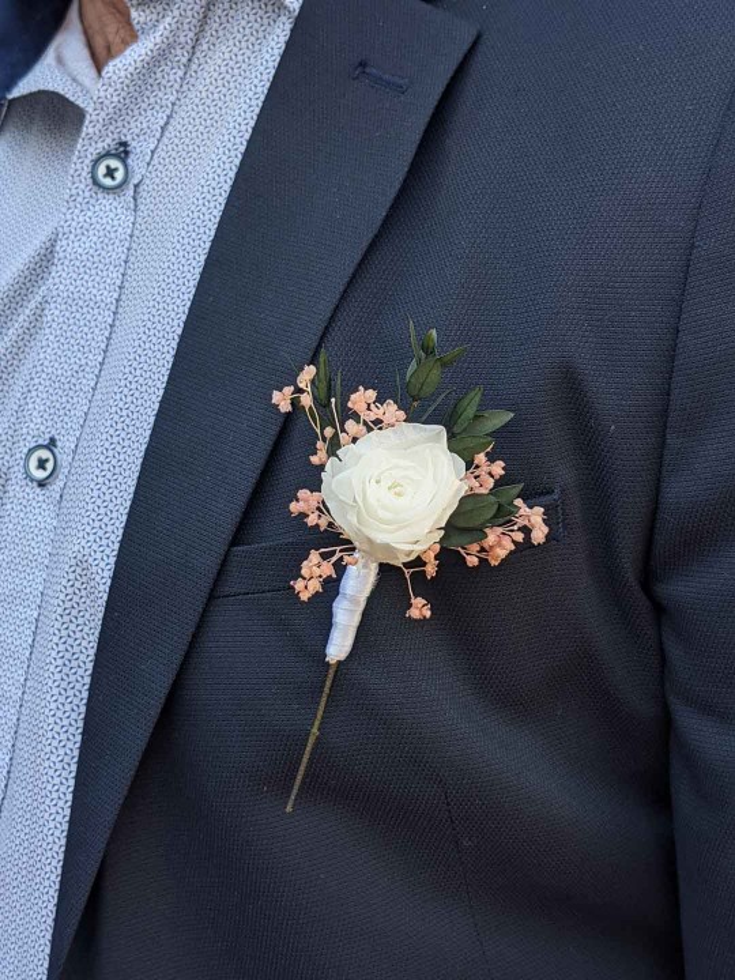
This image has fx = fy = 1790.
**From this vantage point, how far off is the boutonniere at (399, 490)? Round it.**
Its depth is about 50cm.

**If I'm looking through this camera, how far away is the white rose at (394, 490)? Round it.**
About 50cm from the camera.

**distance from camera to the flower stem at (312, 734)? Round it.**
55cm, roughly.

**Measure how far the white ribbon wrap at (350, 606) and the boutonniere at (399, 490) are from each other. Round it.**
Best guess: 5cm.

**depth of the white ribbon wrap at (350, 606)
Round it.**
Looks like 54cm.

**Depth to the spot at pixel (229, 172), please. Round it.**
59cm from the camera.

